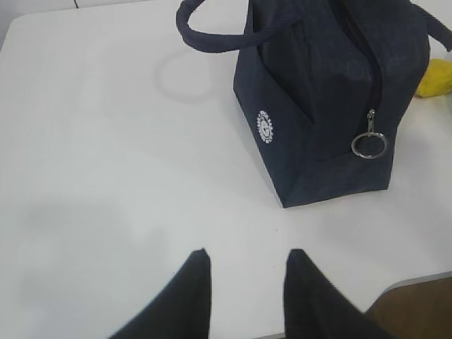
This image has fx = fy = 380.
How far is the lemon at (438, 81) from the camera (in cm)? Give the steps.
Actual size ≈ 5.1 cm
Endpoints: (432, 96), (448, 61)
Size in pixels = √((448 − 432)² + (96 − 61)²) = 38 px
Distance from the camera = focal length × actual size / size in pixels = 380 × 5.1 / 38 = 51.0 cm
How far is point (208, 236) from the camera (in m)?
0.390
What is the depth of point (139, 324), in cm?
7.8
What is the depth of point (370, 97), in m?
0.298
